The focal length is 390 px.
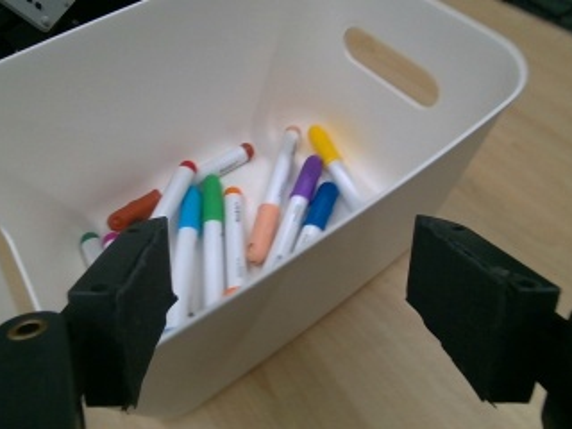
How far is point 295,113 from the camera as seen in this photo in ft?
1.109

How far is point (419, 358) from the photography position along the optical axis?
0.257 metres

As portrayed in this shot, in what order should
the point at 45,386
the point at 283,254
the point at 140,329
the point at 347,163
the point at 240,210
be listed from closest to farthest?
the point at 45,386 → the point at 140,329 → the point at 283,254 → the point at 240,210 → the point at 347,163

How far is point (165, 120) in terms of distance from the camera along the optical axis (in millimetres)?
279

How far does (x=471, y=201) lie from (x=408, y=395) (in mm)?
163

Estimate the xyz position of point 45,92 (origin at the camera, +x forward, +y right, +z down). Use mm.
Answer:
(211, -137, -70)

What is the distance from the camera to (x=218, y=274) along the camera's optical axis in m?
0.267

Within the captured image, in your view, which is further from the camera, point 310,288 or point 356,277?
point 356,277

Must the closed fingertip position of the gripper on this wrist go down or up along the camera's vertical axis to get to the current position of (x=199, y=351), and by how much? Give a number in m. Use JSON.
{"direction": "down", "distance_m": 0.045}

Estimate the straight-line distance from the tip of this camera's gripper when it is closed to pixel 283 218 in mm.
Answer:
179

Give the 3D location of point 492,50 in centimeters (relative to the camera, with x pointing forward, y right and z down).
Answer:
(20.0, 10.2, -8.2)

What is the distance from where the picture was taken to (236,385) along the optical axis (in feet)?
0.803

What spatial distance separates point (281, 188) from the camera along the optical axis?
0.305 meters

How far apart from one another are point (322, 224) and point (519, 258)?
0.146 metres

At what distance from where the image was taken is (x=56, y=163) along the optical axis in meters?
0.242

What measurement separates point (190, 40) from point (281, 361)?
8.63 inches

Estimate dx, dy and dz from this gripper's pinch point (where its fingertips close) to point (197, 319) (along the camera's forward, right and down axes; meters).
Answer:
(-0.013, -0.023, 0.021)

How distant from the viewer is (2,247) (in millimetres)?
188

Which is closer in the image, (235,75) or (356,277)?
(356,277)

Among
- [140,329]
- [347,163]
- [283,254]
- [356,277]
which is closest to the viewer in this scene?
[140,329]

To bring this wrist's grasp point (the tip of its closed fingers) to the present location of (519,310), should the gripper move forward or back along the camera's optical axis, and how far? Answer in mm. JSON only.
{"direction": "back", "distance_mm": 41}

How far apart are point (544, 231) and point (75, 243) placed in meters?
0.352

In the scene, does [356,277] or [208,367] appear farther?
[356,277]

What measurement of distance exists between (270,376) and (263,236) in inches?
3.70

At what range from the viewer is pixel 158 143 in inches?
11.38

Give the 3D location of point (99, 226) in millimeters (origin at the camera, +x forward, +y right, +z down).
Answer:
(292, -145, 9)

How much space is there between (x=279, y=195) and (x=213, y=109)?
8.6 centimetres
